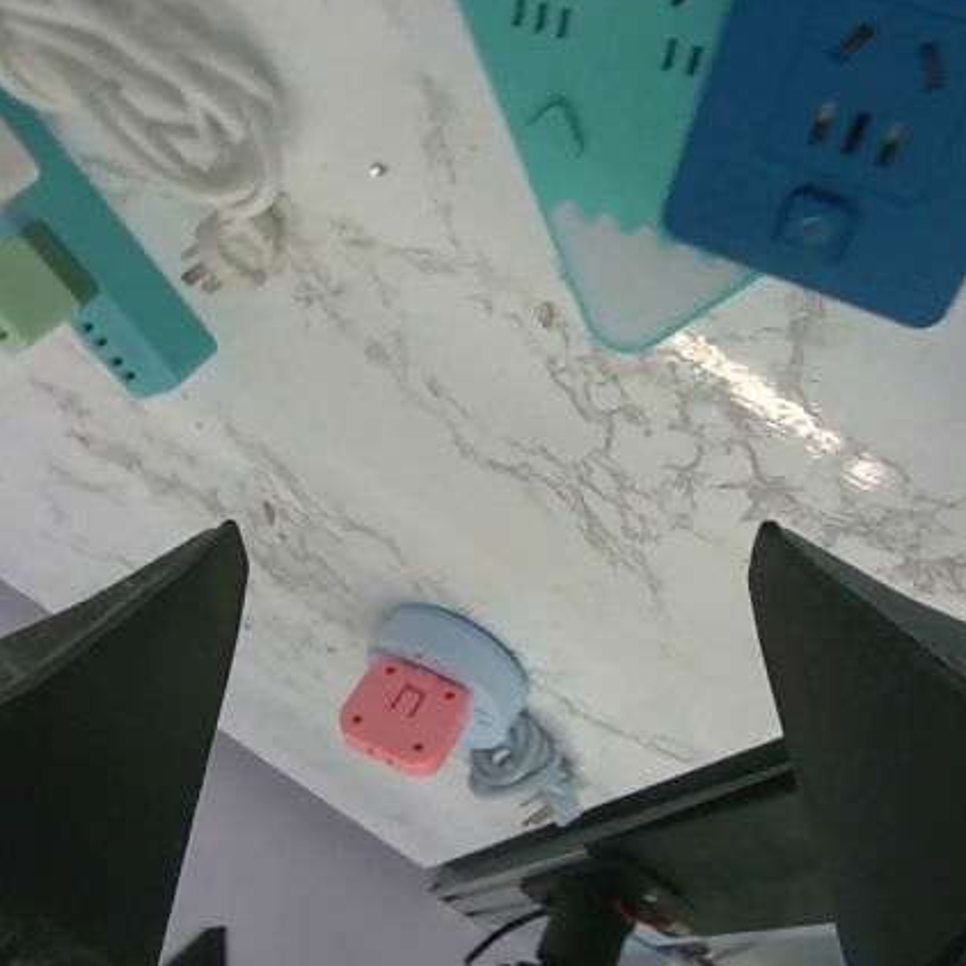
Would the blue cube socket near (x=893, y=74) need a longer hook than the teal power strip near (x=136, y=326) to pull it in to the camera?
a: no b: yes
a: no

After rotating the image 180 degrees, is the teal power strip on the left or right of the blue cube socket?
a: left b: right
b: right

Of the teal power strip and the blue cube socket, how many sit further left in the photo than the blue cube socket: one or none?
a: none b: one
b: one

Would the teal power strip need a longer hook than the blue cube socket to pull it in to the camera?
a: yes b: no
a: yes

